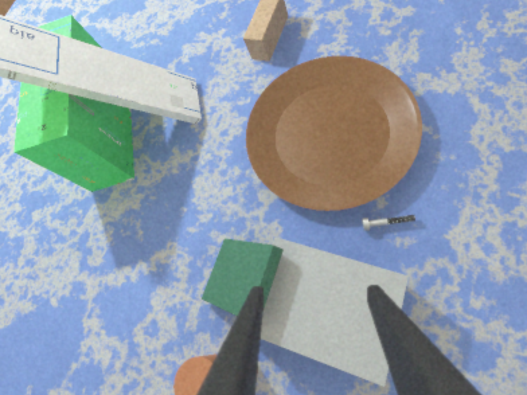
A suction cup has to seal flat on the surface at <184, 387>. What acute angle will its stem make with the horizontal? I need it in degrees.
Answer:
90°.
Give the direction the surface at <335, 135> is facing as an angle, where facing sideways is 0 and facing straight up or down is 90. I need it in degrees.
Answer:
90°.
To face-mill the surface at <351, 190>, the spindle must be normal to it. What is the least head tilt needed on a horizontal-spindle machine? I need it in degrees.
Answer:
68°.
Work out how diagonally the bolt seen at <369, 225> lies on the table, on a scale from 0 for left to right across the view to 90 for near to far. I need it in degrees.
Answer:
4°.
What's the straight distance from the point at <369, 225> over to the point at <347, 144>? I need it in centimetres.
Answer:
8.2 cm.
